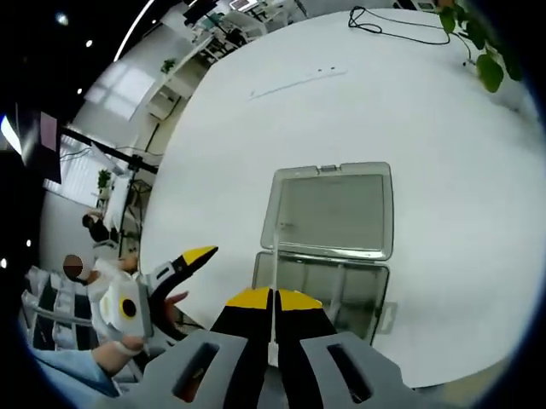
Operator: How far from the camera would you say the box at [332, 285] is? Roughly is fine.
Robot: 0.21 meters
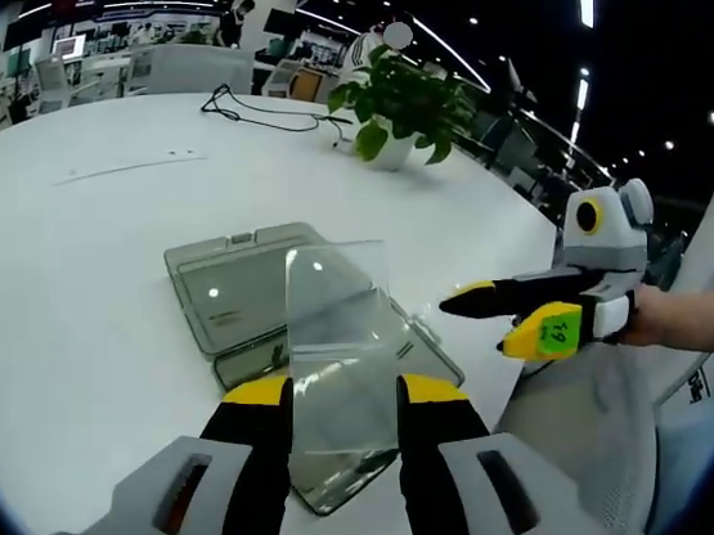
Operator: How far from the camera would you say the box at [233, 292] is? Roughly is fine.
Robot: 0.20 meters
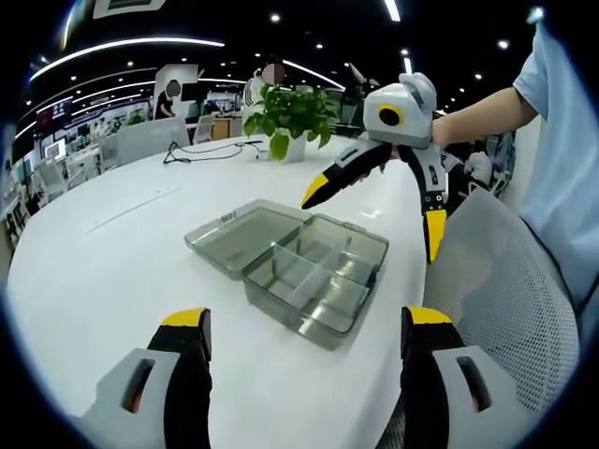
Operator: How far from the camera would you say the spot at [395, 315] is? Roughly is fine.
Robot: 0.20 meters
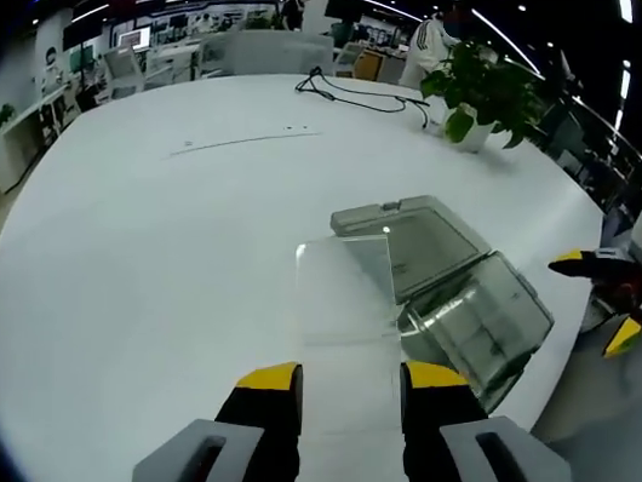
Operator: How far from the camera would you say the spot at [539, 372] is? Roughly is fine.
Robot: 0.19 meters
